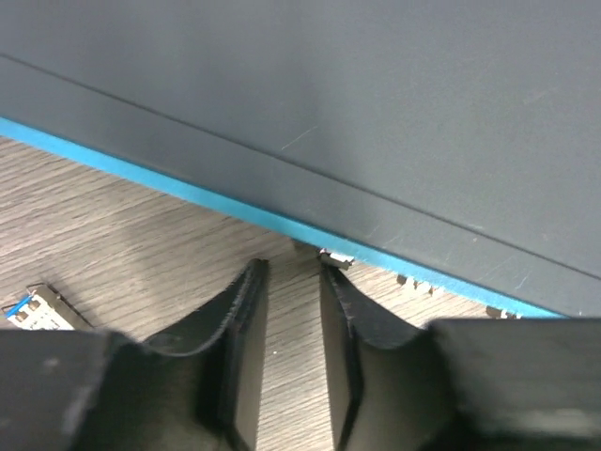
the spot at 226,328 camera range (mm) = 81
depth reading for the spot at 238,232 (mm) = 150
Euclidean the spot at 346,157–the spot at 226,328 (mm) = 60
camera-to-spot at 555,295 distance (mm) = 122
